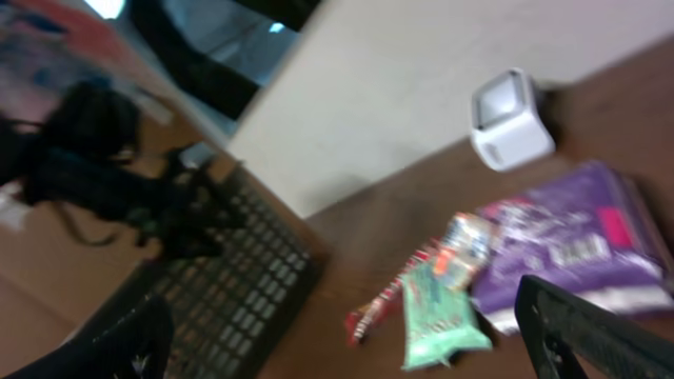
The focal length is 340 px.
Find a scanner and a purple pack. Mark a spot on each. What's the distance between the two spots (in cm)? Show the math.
Scanner: at (511, 121), depth ≈ 44.1 cm
Purple pack: at (574, 247), depth ≈ 24.5 cm
Gap in the image plane ≈ 14.1 cm
Depth gap = 44.1 − 24.5 = 19.6 cm
Total distance = √(gap in the image plane² + depth gap²) = √(14.1² + 19.6²) = 24.1 cm
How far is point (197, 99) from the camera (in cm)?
111.5
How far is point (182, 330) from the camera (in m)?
0.55
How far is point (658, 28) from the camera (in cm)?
43.4
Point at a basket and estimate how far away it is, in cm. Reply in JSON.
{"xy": [242, 305], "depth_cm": 60.7}
